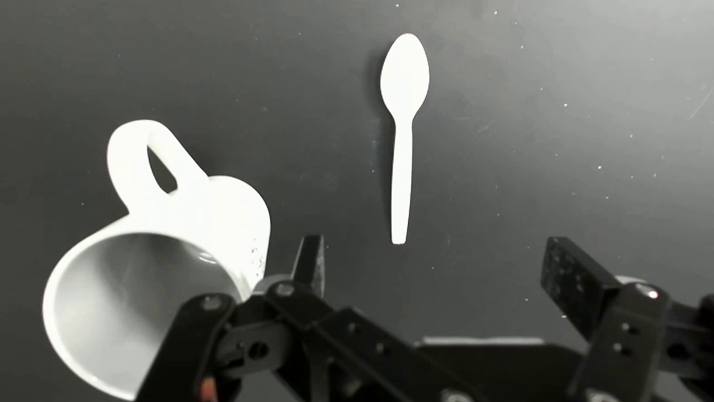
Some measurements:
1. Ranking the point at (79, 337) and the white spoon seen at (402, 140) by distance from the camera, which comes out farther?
the white spoon seen at (402, 140)
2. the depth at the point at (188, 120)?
274 millimetres
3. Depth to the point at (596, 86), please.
288 millimetres
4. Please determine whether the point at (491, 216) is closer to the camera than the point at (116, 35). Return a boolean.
false
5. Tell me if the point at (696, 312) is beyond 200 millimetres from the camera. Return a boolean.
false
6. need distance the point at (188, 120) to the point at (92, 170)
74 millimetres
